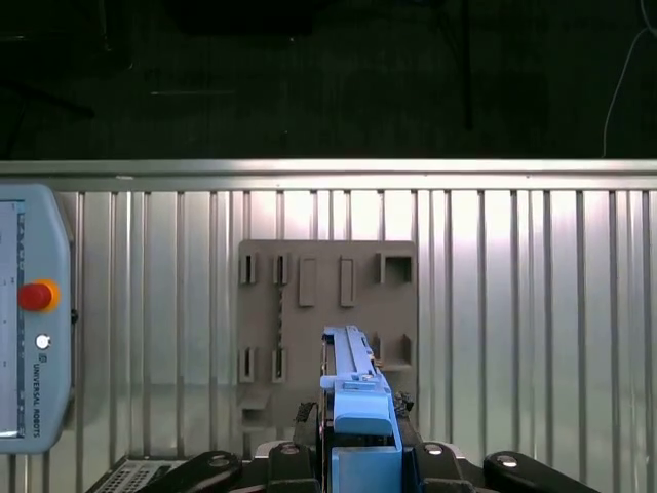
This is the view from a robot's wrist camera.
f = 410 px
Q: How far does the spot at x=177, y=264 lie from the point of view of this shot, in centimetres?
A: 47.8 cm
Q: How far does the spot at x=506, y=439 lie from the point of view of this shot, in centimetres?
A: 47.6 cm
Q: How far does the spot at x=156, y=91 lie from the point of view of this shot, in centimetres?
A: 129.8 cm
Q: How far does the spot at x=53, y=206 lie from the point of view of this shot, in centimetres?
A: 44.1 cm
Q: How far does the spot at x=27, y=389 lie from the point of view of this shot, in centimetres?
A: 43.5 cm
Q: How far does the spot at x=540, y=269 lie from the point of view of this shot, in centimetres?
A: 47.9 cm
